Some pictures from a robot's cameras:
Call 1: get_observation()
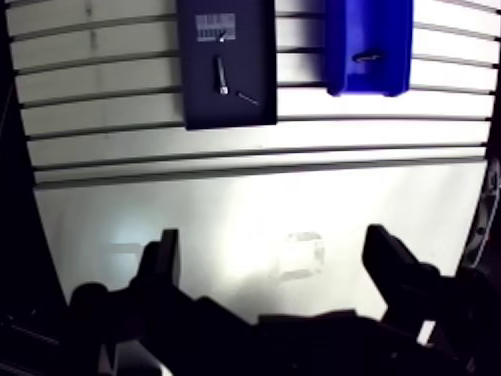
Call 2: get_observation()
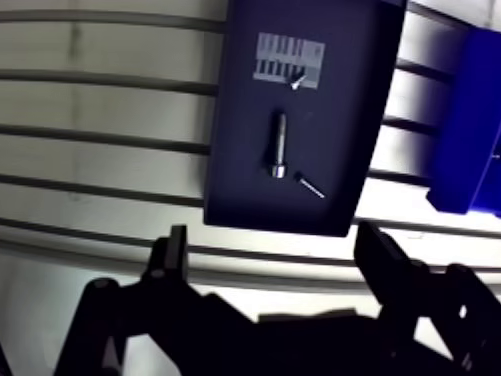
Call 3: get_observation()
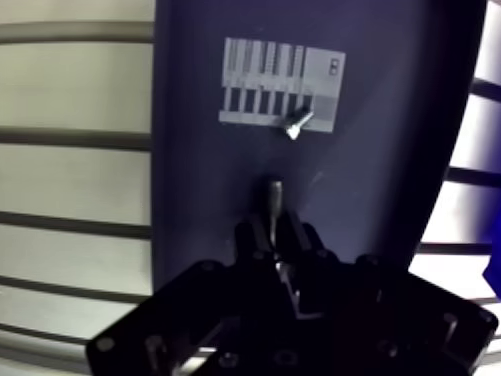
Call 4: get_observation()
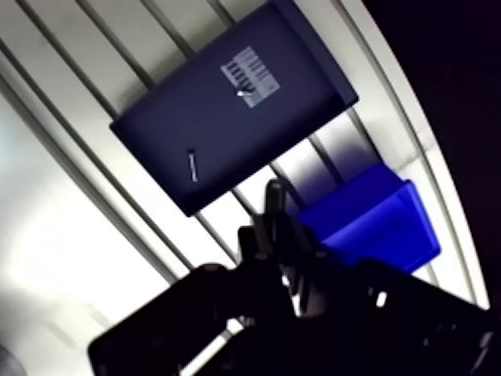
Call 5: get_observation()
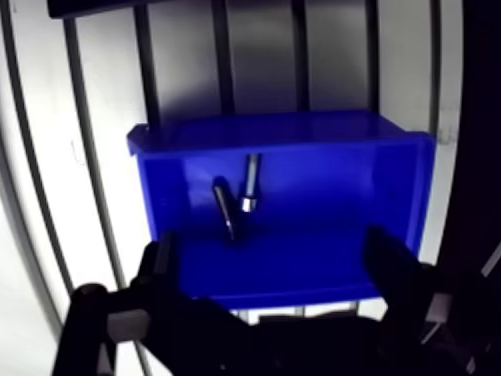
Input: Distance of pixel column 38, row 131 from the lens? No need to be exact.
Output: 24 cm
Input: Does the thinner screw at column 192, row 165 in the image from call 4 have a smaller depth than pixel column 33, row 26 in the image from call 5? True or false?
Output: false
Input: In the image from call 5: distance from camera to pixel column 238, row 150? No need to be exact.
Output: 18 cm
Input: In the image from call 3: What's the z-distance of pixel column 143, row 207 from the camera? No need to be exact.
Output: 18 cm
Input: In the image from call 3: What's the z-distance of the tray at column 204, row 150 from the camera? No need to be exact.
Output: 17 cm
